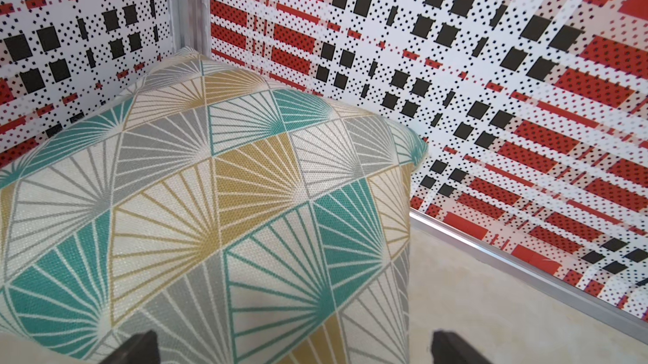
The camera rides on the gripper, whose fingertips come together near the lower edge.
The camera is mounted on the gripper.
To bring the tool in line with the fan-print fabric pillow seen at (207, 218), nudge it left.
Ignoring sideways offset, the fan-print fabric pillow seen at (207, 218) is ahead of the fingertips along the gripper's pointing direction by 10.5 cm.
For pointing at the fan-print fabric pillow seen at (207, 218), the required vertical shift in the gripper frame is down.
